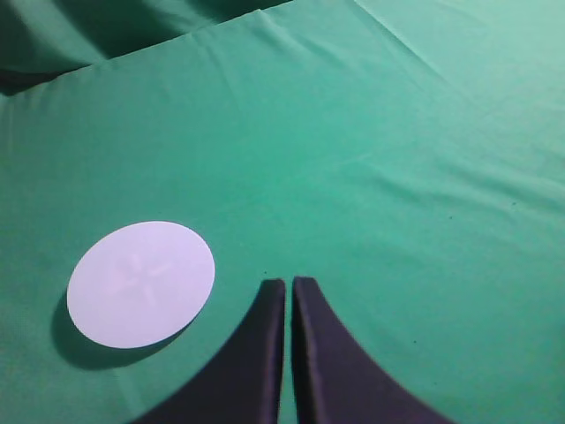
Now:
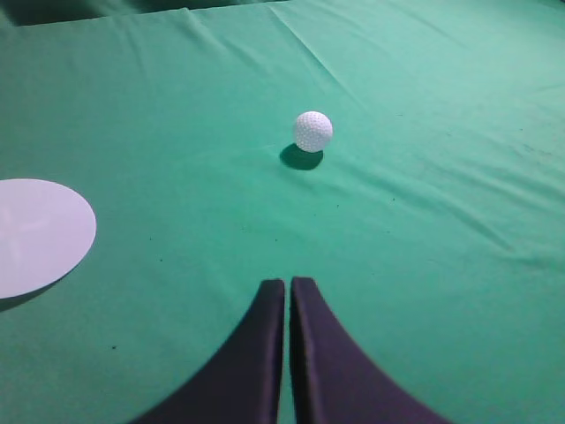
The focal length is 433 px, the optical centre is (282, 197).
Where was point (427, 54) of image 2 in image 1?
[531, 16]
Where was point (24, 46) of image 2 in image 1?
[118, 79]
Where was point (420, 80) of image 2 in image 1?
[527, 51]
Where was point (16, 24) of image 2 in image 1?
[107, 57]
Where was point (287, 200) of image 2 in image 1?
[394, 216]
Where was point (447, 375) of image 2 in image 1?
out of view
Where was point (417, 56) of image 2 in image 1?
[518, 20]
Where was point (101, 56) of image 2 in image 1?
[188, 79]
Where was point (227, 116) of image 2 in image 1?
[318, 126]
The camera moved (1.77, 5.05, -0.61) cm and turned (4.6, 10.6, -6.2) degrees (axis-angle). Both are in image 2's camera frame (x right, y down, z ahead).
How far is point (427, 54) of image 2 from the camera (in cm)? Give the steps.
Match in image 1: (531, 16)
Lens distortion: small
Corrected for the turn = (531, 16) rotated by (-4.6, -10.6, 6.2) degrees = (443, 89)
Shift in y = 89 - 54 = 35 px
Pixels from centre = 89 - 197 = -108 px
Depth = (focal length * move down - pixels from centre * move ahead) / shift = (433 * 5.05 - (-108) * (-0.61)) / 35 = (2186.65 - 65.88) / 35 = 2120.77 / 35 = 60.6 cm
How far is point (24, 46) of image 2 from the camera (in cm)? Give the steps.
Match in image 1: (118, 79)
Lens distortion: small
Corrected for the turn = (118, 79) rotated by (-4.6, -10.6, 6.2) degrees = (37, 84)
Shift in y = 84 - 46 = 38 px
Pixels from centre = 84 - 197 = -113 px
Depth = (focal length * move down - pixels from centre * move ahead) / shift = (433 * 5.05 - (-113) * (-0.61)) / 38 = (2186.65 - 68.93) / 38 = 2117.72 / 38 = 55.7 cm
